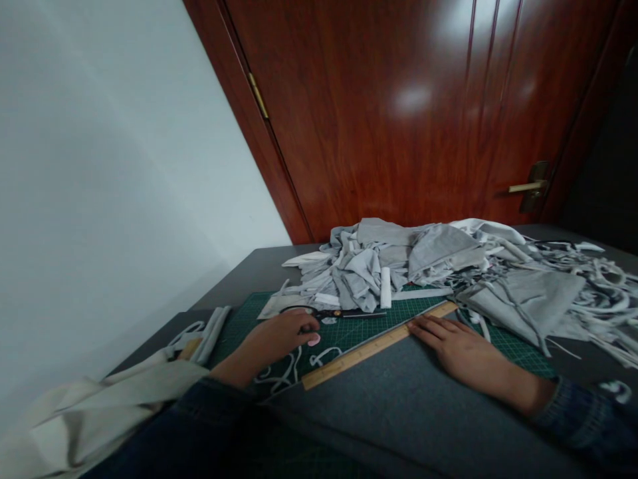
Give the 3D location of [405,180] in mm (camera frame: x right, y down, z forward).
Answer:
(297, -272, 678)

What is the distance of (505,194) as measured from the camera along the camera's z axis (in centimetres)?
62.6

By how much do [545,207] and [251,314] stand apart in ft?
3.356

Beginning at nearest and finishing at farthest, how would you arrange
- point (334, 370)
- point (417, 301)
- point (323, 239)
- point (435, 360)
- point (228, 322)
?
point (435, 360)
point (334, 370)
point (417, 301)
point (228, 322)
point (323, 239)

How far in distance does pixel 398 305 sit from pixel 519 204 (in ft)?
2.290

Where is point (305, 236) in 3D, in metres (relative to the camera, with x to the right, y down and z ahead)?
(-0.047, -0.014, 0.877)

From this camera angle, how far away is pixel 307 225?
2.779 feet

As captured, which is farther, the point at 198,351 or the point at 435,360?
the point at 198,351

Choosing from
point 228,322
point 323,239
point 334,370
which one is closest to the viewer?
point 334,370

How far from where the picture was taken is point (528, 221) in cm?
64.5

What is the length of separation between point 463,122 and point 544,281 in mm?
621

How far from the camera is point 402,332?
0.360 meters

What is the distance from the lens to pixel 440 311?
0.373m

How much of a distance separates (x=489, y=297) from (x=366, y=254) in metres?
0.291

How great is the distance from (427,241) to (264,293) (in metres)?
0.449

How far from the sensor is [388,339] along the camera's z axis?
355 millimetres

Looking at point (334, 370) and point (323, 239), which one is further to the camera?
point (323, 239)

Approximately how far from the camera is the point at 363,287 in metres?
0.456

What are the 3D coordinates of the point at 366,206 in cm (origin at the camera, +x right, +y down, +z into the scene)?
(17.7, -16.4, 75.7)

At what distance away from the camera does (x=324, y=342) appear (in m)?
0.393

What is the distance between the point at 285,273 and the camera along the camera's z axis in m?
0.671

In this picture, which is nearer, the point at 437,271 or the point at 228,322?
the point at 437,271

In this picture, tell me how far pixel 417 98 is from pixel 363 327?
80.2cm
